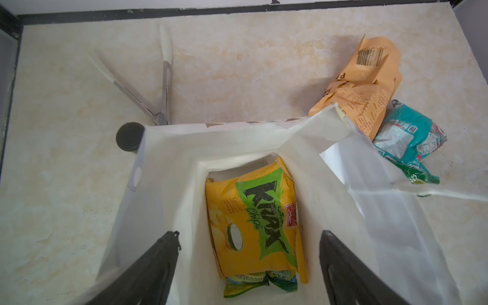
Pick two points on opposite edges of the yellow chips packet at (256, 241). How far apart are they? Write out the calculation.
Real size ≈ 17.7 cm
Edges: (246, 173), (263, 284)
Apparent size = √((263 - 246)² + (284 - 173)²) = 112 px
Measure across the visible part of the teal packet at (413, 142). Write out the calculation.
Real size ≈ 11.0 cm
Edges: (402, 163), (428, 117)
Apparent size = √((428 - 402)² + (163 - 117)²) = 53 px
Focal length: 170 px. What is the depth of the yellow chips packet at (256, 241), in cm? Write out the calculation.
Depth = focal length × real size / apparent size = 170 × 17.7 / 112 = 26.9 cm
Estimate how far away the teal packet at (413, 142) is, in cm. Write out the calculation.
Depth = focal length × real size / apparent size = 170 × 11.0 / 53 = 35.3 cm
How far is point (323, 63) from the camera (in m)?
0.42
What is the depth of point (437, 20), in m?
0.47
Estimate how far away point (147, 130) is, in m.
0.09
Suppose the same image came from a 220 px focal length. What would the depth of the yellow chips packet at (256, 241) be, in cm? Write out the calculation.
Depth = focal length × real size / apparent size = 220 × 17.7 / 112 = 34.8 cm
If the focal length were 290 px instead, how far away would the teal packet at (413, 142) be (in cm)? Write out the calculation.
Depth = focal length × real size / apparent size = 290 × 11.0 / 53 = 60.2 cm
